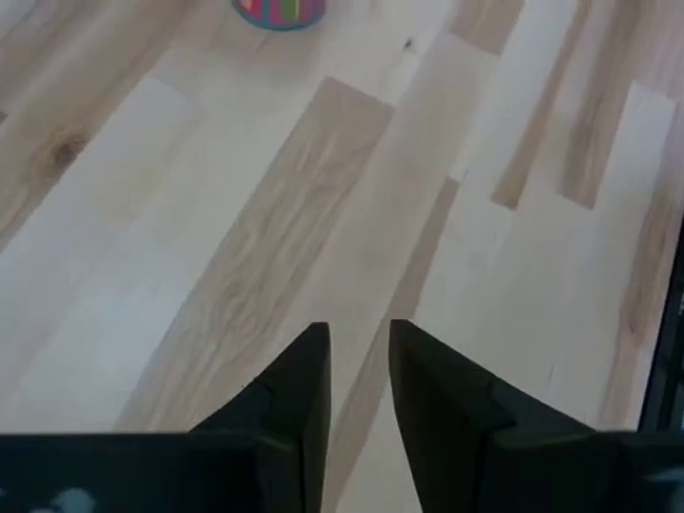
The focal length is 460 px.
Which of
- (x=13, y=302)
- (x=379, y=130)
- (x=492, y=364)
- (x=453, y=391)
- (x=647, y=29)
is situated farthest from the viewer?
(x=647, y=29)

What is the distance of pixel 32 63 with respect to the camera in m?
0.241

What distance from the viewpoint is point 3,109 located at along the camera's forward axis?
9.04 inches

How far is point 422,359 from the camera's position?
8.3 cm

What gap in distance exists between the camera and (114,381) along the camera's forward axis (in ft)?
0.658

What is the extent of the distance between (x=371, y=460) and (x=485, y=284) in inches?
4.26

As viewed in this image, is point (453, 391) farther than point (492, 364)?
No

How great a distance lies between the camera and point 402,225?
0.252 metres

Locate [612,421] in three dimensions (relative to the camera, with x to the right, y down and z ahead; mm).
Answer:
(137, 84, 240)

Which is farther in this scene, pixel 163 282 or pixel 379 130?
pixel 379 130

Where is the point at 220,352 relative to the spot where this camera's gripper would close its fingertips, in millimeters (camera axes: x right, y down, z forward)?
(-61, 25, 103)

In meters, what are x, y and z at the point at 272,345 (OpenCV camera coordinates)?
(-0.033, 0.043, 0.219)

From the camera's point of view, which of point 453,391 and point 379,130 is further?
point 379,130

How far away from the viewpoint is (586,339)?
251 millimetres

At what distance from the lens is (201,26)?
26.9 centimetres

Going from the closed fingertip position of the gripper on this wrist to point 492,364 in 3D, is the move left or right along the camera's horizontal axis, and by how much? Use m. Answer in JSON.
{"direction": "right", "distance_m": 0.072}

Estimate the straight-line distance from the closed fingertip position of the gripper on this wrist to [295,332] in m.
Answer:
0.117

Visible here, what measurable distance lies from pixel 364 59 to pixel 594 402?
231 millimetres

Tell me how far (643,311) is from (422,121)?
0.163m

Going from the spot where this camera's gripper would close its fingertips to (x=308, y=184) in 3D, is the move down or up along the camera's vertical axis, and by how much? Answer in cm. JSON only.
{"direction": "up", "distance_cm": 5.9}

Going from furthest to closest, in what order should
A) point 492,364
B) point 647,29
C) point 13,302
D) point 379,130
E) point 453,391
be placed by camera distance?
point 647,29 > point 379,130 > point 492,364 > point 13,302 > point 453,391

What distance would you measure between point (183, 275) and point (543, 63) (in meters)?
0.265

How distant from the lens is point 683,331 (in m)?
0.264

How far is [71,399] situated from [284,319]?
0.329 ft

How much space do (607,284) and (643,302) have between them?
23mm

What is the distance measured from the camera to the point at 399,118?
274mm

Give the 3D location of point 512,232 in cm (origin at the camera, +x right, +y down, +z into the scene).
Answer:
(9.5, -1.3, 26.4)
